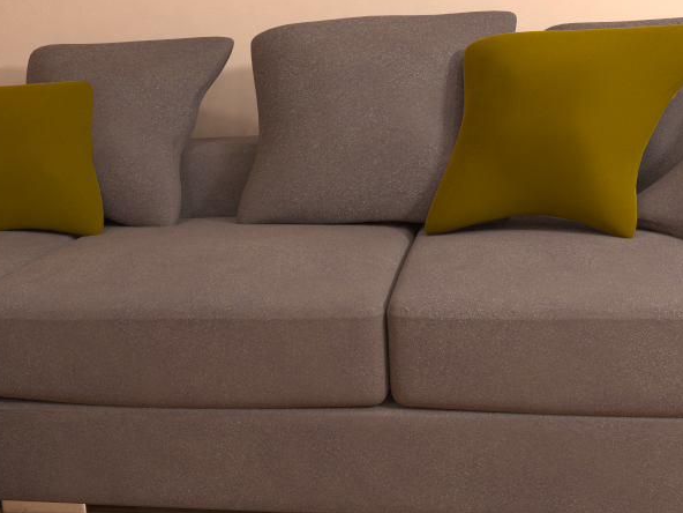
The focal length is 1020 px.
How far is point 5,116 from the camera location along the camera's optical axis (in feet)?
9.83

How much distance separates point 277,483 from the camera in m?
2.27

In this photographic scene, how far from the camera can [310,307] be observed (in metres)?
2.16

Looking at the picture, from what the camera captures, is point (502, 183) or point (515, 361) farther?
point (502, 183)

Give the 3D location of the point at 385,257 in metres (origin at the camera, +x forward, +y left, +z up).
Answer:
(2.46, -0.11, 0.00)

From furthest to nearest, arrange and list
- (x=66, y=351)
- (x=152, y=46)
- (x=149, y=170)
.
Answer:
(x=152, y=46)
(x=149, y=170)
(x=66, y=351)

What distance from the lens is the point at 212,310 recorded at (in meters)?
2.19

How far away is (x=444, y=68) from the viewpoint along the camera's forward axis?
2830mm

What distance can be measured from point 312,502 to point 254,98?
1699mm

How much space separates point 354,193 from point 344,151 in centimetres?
12

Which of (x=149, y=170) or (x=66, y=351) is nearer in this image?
(x=66, y=351)

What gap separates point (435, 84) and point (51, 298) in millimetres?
1192

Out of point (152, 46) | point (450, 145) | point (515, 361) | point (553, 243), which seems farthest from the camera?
point (152, 46)

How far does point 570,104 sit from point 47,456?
148 centimetres

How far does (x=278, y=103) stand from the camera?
293cm

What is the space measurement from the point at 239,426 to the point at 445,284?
0.55 metres

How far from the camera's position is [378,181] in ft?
9.13

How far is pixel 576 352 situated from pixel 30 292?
1213mm

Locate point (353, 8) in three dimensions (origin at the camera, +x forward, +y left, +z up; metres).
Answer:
(3.42, -0.04, 0.82)

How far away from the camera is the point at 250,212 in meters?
2.92

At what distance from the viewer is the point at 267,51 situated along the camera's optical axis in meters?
2.99

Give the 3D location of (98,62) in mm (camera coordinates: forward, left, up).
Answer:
(3185, 765, 609)

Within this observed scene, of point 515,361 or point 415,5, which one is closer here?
point 515,361
